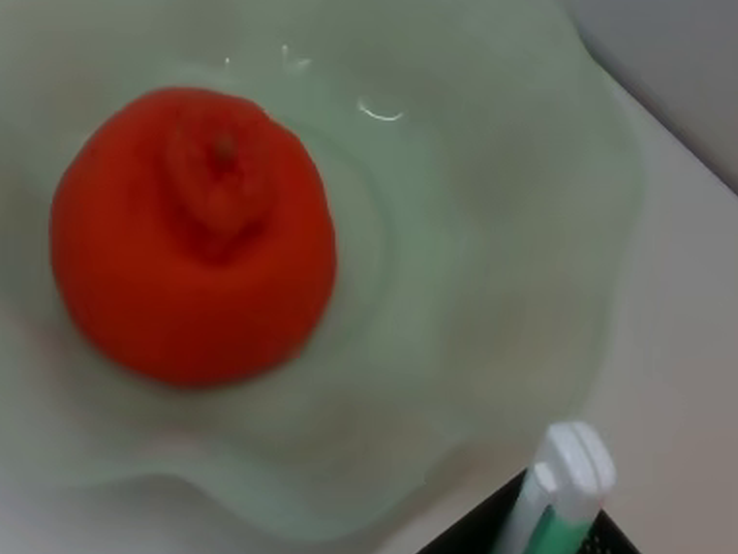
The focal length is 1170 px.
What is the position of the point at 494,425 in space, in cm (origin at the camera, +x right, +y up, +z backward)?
(3.4, -4.0, -32.2)

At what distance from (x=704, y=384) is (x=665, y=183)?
7.5cm

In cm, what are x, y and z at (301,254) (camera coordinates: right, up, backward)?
(-1.9, 0.6, -32.0)

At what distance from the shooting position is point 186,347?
0.31m

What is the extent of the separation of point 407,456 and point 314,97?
142 mm

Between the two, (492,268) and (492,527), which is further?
(492,268)

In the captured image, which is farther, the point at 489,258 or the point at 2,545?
the point at 489,258

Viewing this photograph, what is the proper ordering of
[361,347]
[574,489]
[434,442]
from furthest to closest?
[361,347]
[434,442]
[574,489]

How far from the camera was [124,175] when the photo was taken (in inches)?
12.38

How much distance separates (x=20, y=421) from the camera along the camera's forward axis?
1.077 ft

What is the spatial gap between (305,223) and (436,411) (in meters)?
0.07

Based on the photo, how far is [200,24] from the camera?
1.272 feet

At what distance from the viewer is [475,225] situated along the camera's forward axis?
1.248 feet

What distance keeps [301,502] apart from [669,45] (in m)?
0.20

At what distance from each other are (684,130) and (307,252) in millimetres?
165

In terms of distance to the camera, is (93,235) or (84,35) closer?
(93,235)

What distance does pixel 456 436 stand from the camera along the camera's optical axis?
31.2 centimetres

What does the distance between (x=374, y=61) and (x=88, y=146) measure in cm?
11.5

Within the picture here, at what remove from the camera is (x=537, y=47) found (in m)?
0.37

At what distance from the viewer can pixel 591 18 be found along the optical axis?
1.387 feet

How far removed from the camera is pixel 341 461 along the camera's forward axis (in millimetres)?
337

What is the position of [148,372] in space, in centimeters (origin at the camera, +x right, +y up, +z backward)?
(-6.1, -2.7, -32.5)

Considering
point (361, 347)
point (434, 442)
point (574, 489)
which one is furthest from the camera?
point (361, 347)
